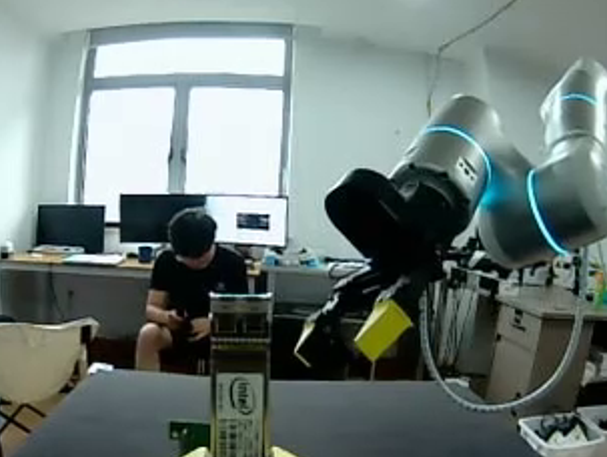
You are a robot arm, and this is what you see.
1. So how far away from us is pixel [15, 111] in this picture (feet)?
8.2 feet
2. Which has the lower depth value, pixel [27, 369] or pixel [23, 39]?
Pixel [27, 369]
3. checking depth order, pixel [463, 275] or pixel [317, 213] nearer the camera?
Pixel [463, 275]
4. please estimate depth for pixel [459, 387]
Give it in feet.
2.3 feet
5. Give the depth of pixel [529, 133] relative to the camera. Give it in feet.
10.0 feet
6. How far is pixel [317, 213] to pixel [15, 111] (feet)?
8.0 feet
